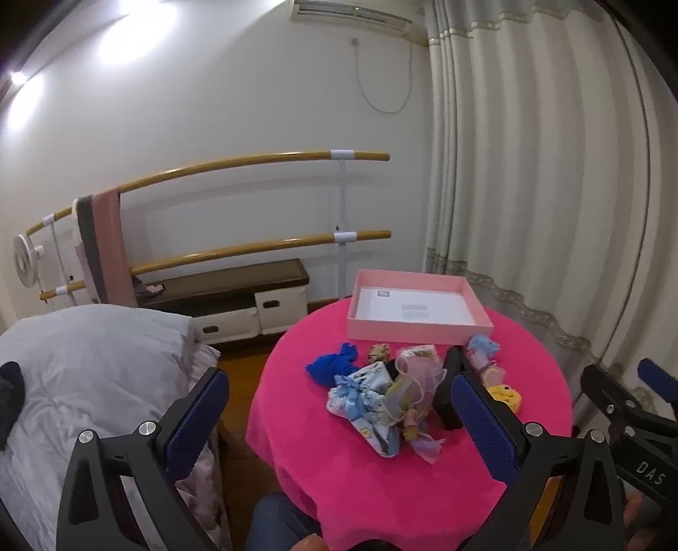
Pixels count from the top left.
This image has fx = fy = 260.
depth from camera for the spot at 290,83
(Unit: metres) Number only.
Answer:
1.116
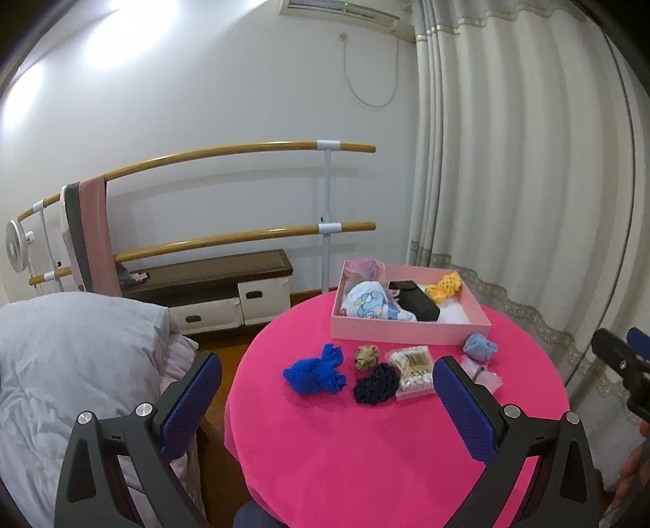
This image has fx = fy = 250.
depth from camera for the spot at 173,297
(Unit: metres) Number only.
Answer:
1.350
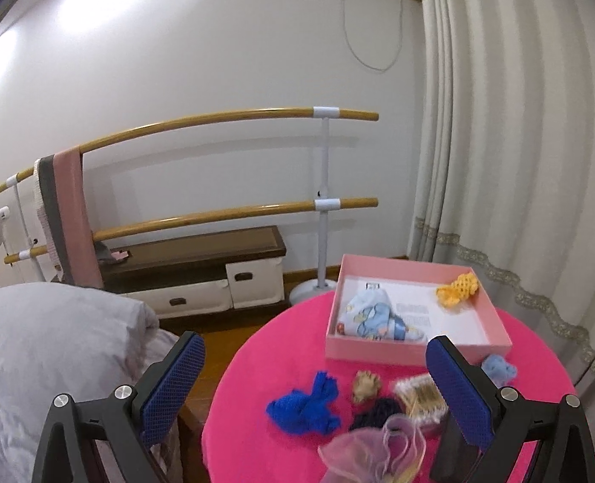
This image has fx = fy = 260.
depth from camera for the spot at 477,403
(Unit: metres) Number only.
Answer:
0.056
